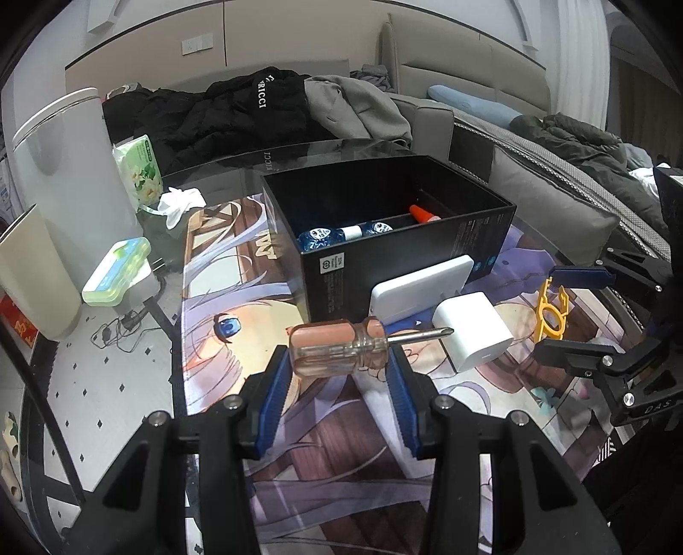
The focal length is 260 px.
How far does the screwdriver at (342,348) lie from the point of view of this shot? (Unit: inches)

4.4 inches.

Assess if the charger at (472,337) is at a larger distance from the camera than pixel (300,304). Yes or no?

No.

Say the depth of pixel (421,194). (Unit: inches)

10.6 inches.

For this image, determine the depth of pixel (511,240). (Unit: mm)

262 millimeters.

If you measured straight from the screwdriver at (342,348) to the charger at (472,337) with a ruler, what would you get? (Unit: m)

0.083 meters.

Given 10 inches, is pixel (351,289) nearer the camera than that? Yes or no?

Yes.

